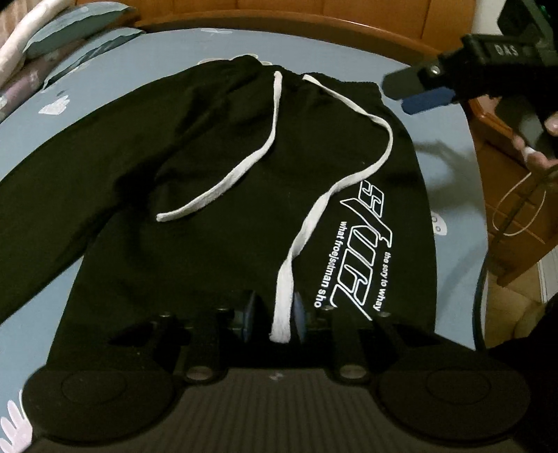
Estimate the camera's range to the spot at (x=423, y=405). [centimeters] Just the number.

4.3

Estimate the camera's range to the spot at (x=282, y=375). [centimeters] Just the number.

6.0

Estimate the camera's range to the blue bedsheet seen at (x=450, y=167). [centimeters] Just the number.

25.7

